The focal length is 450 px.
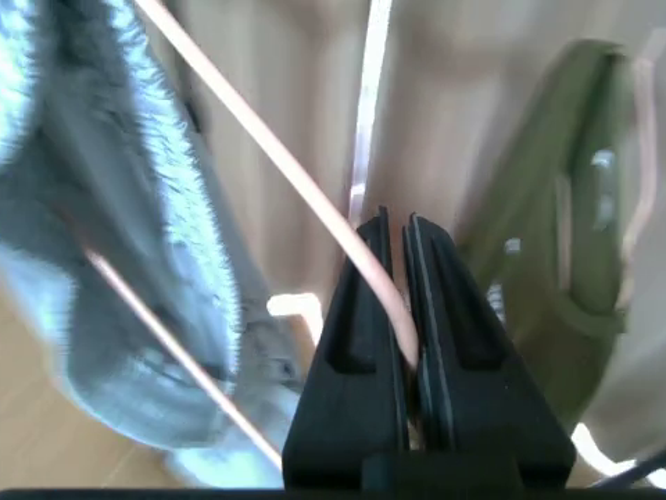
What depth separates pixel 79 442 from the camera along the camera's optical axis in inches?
41.51

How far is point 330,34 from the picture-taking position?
0.637 metres

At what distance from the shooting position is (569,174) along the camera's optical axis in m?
0.339

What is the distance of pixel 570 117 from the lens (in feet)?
1.133

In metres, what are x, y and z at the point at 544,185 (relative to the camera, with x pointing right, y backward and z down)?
(0.182, -0.375, -0.056)

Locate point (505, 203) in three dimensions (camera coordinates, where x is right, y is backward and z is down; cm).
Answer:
(18.4, -47.0, -5.0)

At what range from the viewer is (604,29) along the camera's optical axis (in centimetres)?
49.6

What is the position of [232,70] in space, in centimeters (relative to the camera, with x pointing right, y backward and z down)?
(-16.6, -75.5, -29.7)

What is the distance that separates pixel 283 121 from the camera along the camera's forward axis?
2.613 ft

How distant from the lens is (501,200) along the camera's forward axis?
0.487 metres

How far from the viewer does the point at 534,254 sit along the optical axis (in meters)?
0.369

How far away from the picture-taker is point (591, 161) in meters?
0.316
